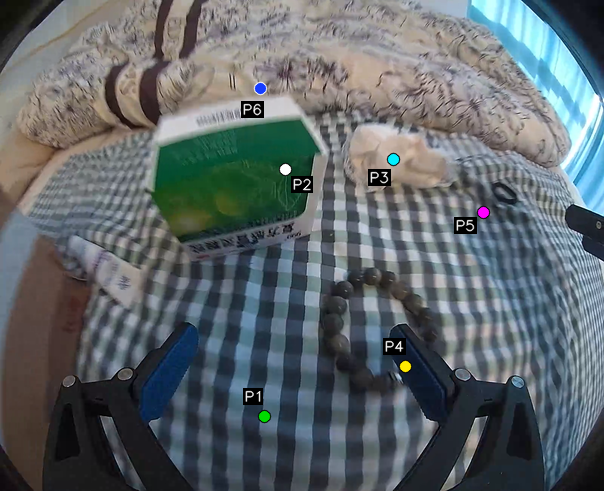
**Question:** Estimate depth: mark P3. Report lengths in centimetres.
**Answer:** 17cm

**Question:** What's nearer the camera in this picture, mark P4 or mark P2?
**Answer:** Mark P4

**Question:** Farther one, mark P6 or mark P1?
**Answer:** Mark P6

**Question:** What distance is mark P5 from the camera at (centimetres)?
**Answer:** 17cm

